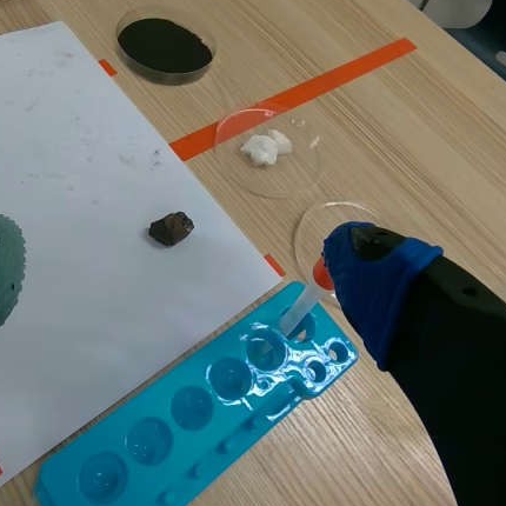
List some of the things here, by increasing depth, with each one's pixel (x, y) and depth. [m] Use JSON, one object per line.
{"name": "dark brown rock", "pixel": [173, 227], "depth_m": 0.303}
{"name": "clear petri dish", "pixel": [321, 219], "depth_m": 0.358}
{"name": "white mineral chunk", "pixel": [261, 148], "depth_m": 0.364}
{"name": "orange tape strip", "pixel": [202, 139], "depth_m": 0.371}
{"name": "clear petri dish", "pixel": [297, 172], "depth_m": 0.376}
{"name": "white mineral chunk", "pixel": [284, 145], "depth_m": 0.377}
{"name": "black powder", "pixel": [160, 45], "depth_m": 0.408}
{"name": "clear petri dish", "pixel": [161, 45], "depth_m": 0.409}

